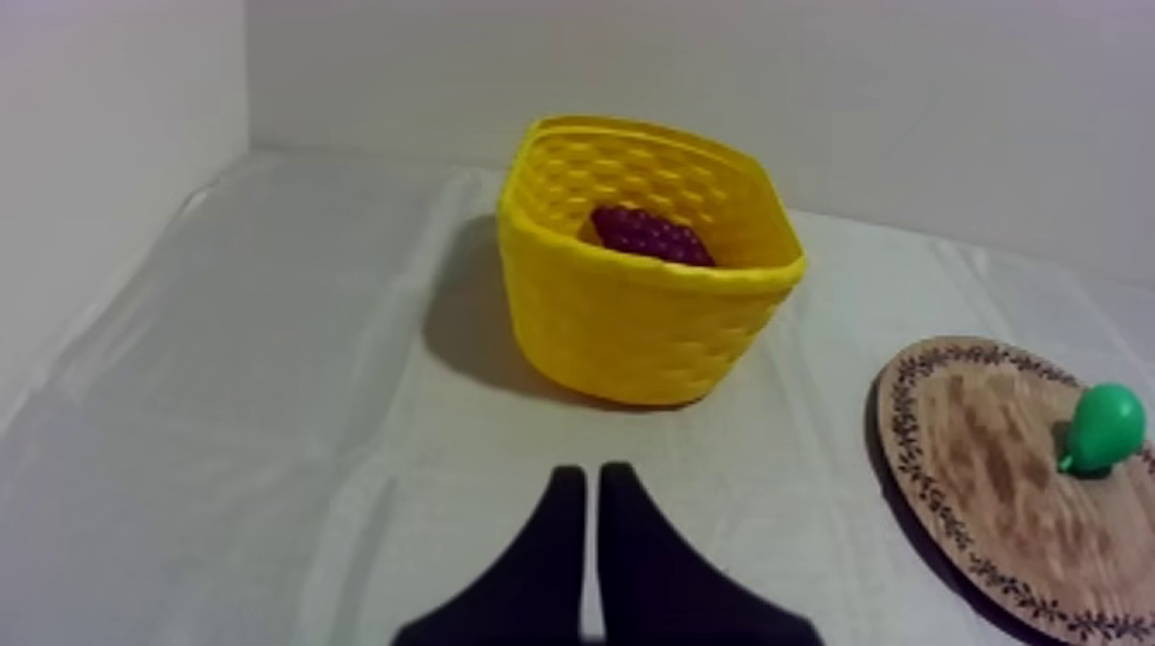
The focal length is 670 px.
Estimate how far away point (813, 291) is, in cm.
55.0
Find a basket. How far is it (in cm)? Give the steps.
Pixel: (645, 292)
Edges: (498, 227), (783, 302)
Apparent size = √((783 − 498)² + (302 − 227)²) = 295 px
Physical size ≈ 17.0 cm
Distance from the camera = focal length × physical size / apparent size = 670 × 17.0 / 295 = 38.6 cm
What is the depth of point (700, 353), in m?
0.389
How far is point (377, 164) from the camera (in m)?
0.679
